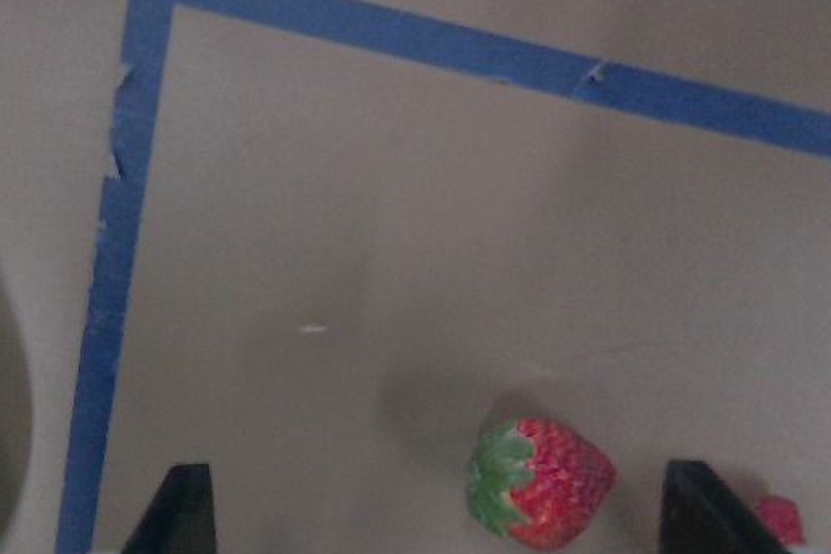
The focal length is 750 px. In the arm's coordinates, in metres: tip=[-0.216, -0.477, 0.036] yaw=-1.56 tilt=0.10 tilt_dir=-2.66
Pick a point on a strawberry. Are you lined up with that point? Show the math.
Strawberry: at (540, 479)
Where the gripper would land: (421, 413)
Gap right in the image ≈ 0.026 m
Gap up in the image ≈ -0.006 m
Image right, in the arm's axes = (cos(yaw), sin(yaw)) = (cos(-1.56), sin(-1.56)) = (0.011, -1.000)
Image up, in the arm's axes = (-sin(yaw), cos(yaw)) = (1.000, 0.011)
Move = gap right × image right + gap up × image up = 0.026 × (0.011, -1.000) + (-0.006) × (1.000, 0.011) = (-0.006, -0.026) m
Target = tip + move = (-0.216, -0.477) + (-0.006, -0.026) = (-0.222, -0.503) m
Length of the move = √((-0.006)² + (-0.026)²) = 0.027 m
Lined up (within 0.02 m)? 0.027 ≥ 0.02, so no
